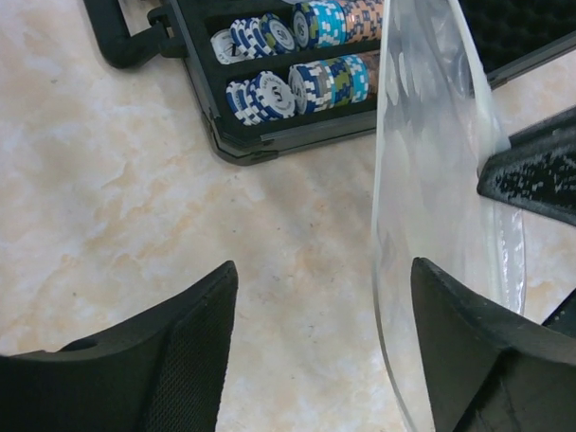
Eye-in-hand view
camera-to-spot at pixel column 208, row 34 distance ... 33 cm
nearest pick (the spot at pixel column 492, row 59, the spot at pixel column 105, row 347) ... the spot at pixel column 105, row 347
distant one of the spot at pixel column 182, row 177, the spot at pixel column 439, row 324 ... the spot at pixel column 182, row 177
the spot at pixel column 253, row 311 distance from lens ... 32 cm
